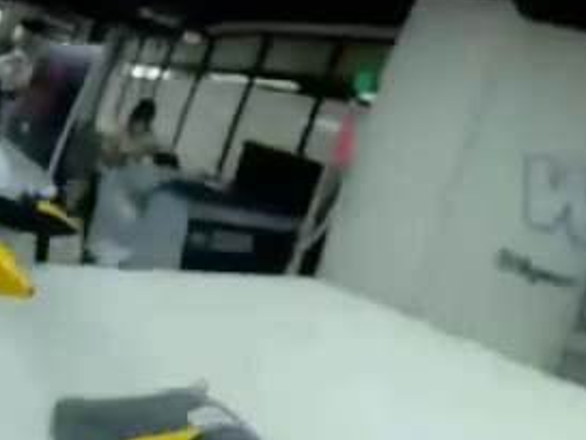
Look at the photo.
Can you see whether the surface at (298,436) or the surface at (218,229) is farther from the camera? surface at (218,229)
Can you see whether the surface at (522,221) or the surface at (246,344) is farther from the camera? surface at (522,221)
Can you see whether the surface at (481,221) or the surface at (233,395) is farther from the camera? surface at (481,221)
